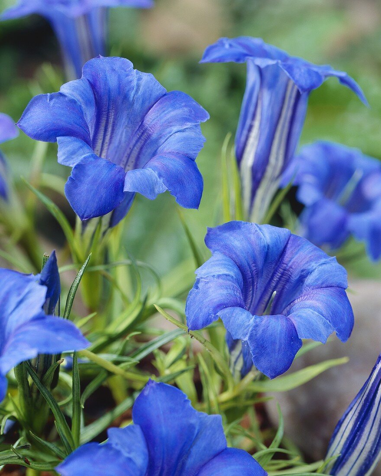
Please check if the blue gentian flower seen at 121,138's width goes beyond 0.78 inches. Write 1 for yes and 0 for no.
1

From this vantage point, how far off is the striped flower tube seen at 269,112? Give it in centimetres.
The depth is 22.8 centimetres.

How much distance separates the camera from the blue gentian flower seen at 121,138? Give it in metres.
I'd estimate 0.209 metres.

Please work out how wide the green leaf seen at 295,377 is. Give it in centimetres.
I'd say 0.4 centimetres.

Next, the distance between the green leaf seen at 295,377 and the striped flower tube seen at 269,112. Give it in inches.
Just about 3.0 inches.

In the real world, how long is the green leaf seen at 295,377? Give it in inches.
1.1 inches, roughly.

